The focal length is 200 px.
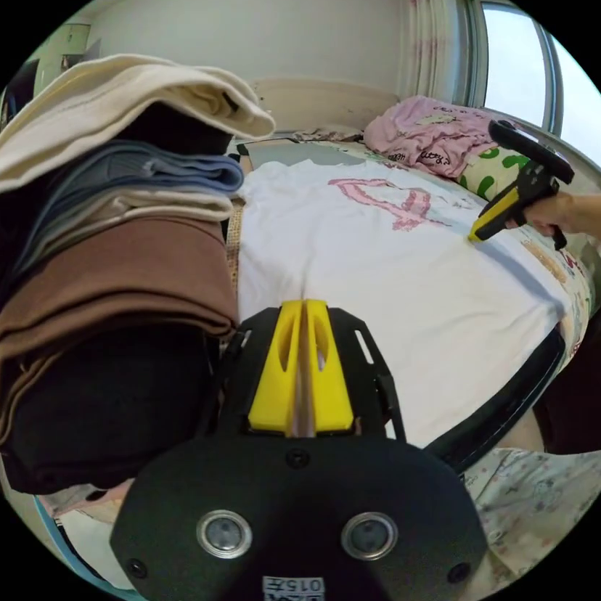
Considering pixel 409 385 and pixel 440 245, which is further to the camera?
pixel 440 245

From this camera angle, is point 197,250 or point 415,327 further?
point 415,327

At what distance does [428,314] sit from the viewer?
0.260 m

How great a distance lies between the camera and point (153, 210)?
5.34 inches

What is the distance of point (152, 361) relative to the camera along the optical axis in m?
0.103

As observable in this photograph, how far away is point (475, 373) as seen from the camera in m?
0.197

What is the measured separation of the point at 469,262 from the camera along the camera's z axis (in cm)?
34.1

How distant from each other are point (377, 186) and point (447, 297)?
474 mm

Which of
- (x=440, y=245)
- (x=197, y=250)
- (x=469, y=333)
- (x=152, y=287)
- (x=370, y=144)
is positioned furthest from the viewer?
(x=370, y=144)

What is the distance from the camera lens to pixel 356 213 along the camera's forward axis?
440 millimetres

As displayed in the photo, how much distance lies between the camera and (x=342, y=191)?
20.75 inches

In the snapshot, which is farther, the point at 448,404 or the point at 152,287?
the point at 448,404

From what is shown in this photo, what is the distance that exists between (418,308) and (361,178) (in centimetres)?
61.4

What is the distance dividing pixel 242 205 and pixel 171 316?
43.9 centimetres

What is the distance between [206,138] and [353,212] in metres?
0.380

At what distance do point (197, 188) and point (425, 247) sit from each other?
0.407 meters

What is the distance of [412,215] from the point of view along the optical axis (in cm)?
45.7

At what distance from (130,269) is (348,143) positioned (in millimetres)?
2341

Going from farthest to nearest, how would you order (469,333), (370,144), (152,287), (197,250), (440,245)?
(370,144)
(440,245)
(469,333)
(197,250)
(152,287)

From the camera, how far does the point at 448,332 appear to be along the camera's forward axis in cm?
23.9

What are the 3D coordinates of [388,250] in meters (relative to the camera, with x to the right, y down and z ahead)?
(0.164, -0.094, 0.352)

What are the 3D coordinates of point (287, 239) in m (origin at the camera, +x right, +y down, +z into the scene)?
(-0.023, -0.111, 0.363)

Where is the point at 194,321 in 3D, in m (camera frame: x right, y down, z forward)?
(-0.072, 0.015, 0.128)
